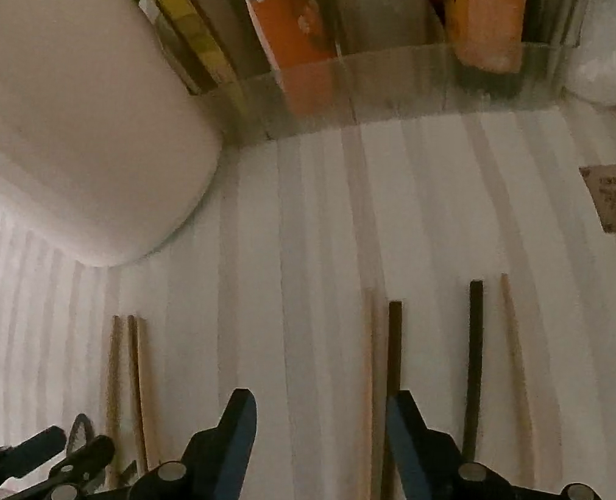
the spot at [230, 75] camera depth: 0.227 m
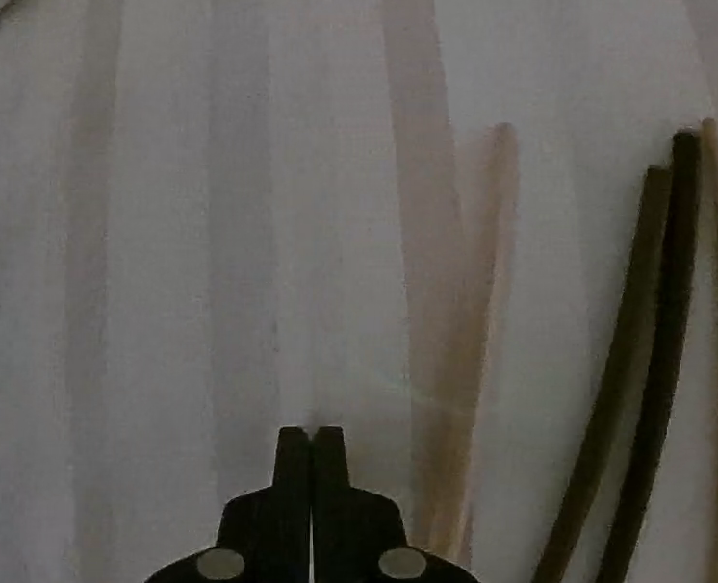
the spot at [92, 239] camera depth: 0.145 m
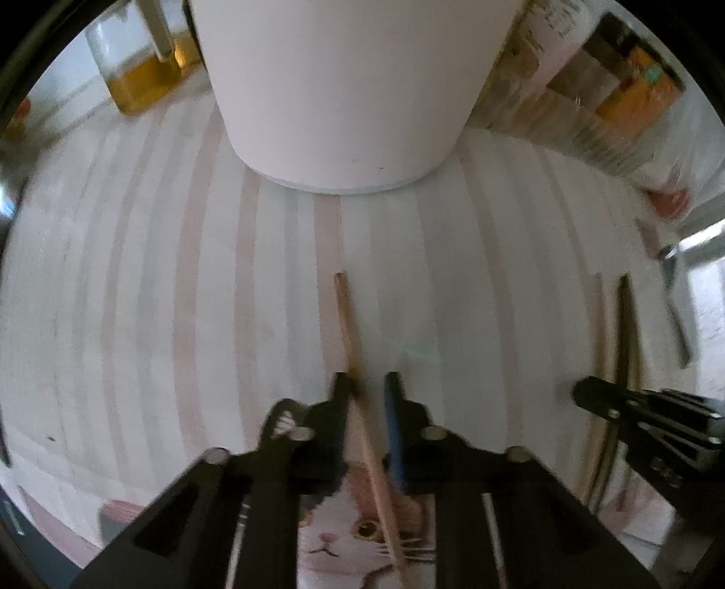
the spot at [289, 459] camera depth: 0.067 m
